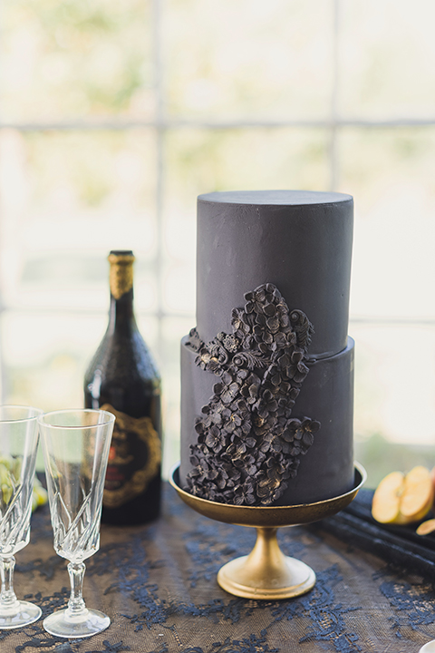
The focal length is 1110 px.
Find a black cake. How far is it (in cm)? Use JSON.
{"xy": [269, 351], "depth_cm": 101.9}
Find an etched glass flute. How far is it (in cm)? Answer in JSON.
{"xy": [75, 504], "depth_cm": 101.3}
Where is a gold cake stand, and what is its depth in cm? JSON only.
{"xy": [265, 550], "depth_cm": 111.7}
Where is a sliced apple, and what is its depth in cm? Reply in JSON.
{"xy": [388, 498], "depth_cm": 121.8}
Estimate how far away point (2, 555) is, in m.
1.033
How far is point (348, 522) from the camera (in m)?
1.220
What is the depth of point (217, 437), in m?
1.044
